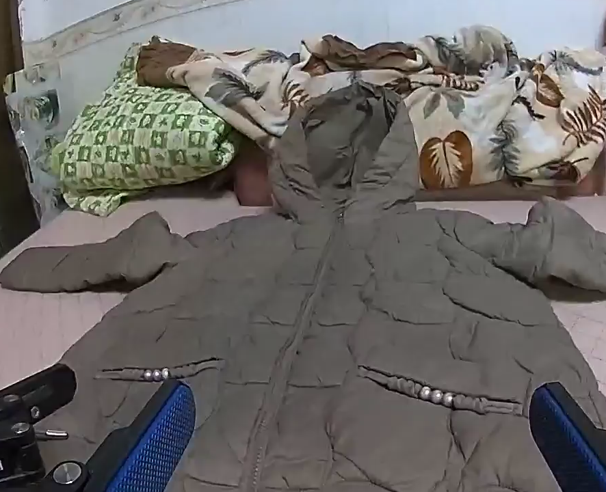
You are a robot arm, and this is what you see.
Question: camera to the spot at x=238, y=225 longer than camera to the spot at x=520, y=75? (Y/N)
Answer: N

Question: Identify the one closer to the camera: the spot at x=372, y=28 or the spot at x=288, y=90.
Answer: The spot at x=288, y=90

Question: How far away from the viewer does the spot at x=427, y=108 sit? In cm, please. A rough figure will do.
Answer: 80 centimeters

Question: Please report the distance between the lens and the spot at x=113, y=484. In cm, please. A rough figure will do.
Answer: 7 centimeters

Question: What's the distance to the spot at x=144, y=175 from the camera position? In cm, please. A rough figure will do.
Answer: 88 centimeters

